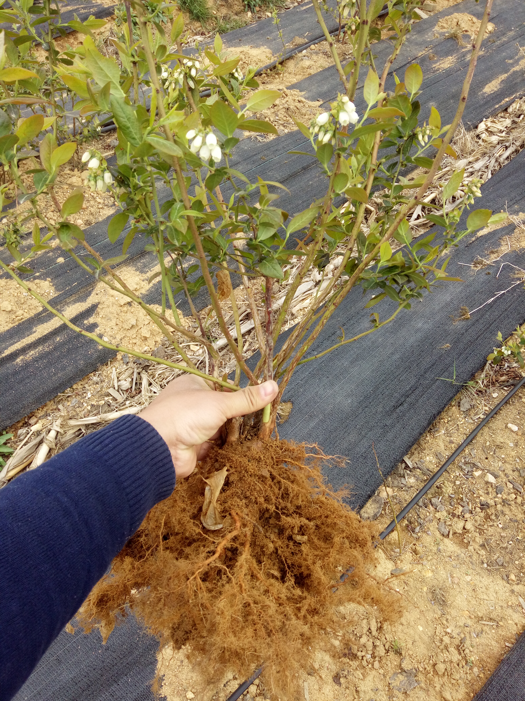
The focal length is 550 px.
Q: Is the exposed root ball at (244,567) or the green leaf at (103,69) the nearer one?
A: That would be the green leaf.
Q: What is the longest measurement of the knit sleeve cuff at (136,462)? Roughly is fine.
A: About 0.10 m.
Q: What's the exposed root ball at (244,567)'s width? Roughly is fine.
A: About 0.30 m.
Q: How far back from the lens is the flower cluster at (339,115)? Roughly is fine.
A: Somewhere near 0.44 m.
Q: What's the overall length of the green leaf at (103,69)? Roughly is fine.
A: I'd put the green leaf at (103,69) at 0.05 m.
